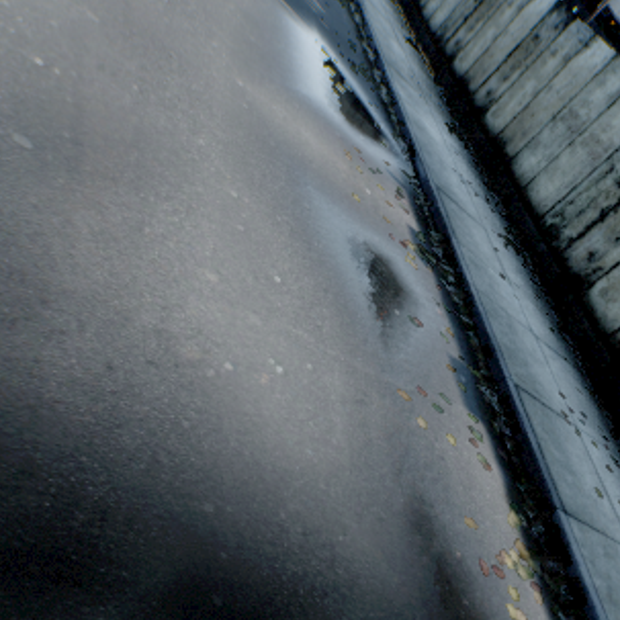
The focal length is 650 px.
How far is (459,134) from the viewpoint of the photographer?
16.6 metres

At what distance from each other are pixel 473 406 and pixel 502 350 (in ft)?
4.83

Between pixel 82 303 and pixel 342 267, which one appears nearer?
pixel 82 303

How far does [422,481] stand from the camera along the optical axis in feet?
16.3

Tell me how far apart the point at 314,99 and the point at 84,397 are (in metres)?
7.77

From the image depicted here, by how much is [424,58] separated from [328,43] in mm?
8652

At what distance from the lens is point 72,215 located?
4407 millimetres

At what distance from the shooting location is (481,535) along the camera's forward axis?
5.03 metres

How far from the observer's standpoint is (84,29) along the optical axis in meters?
6.43

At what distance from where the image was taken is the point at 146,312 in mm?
4206

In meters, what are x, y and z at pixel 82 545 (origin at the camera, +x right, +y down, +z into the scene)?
(-0.98, 1.02, 2.78)

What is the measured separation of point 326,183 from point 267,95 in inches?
58.2

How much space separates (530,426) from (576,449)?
1010 mm

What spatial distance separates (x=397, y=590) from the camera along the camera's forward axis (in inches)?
153

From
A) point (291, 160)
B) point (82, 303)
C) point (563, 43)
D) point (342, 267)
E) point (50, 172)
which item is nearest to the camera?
point (82, 303)

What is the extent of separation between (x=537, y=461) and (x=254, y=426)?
3613mm

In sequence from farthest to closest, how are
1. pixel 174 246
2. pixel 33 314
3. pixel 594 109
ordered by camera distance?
pixel 594 109 → pixel 174 246 → pixel 33 314

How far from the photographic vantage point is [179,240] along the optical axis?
505cm

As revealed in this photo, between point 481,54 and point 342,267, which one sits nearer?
point 342,267

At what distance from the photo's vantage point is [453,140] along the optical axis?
51.2 feet

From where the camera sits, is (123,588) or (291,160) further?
(291,160)

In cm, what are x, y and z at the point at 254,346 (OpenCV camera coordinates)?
(-38, 29, 474)

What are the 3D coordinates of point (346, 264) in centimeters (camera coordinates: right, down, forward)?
(40, -41, 692)
